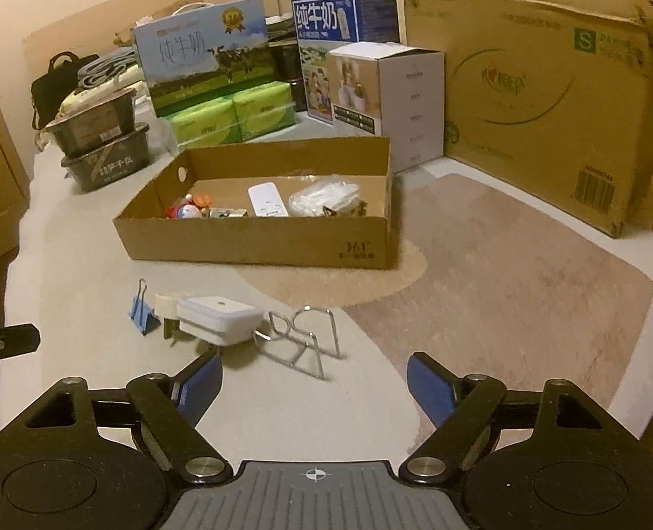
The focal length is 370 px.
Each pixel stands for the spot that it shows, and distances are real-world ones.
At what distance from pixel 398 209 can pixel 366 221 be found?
0.14 m

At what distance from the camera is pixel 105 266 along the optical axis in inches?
17.74

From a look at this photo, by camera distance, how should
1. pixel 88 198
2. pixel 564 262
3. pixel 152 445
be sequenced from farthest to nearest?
1. pixel 88 198
2. pixel 564 262
3. pixel 152 445

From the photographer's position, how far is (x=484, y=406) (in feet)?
0.25

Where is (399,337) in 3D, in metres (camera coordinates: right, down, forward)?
(0.064, 0.063, 0.323)

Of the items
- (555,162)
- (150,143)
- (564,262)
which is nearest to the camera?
(564,262)

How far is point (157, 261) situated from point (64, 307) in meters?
0.14

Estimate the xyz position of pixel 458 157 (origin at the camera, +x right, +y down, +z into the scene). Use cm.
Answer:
(21.4, -17.3, 56.8)

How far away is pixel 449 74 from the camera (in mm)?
496

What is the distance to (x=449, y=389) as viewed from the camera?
3.65 inches

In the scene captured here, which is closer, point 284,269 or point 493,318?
point 493,318

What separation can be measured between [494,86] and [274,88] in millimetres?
440

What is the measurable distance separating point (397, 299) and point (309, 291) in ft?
0.29

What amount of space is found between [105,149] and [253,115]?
30.7cm

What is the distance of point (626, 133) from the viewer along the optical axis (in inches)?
12.25

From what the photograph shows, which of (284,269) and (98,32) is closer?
(284,269)

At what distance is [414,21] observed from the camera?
495mm

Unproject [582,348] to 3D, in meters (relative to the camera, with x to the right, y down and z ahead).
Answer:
(0.233, 0.075, 0.279)

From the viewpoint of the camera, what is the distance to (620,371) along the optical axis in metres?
0.25

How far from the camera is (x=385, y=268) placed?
394 mm

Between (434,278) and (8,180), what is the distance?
6.375 ft

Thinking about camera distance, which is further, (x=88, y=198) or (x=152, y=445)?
(x=88, y=198)

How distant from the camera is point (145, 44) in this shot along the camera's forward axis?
22.02 inches
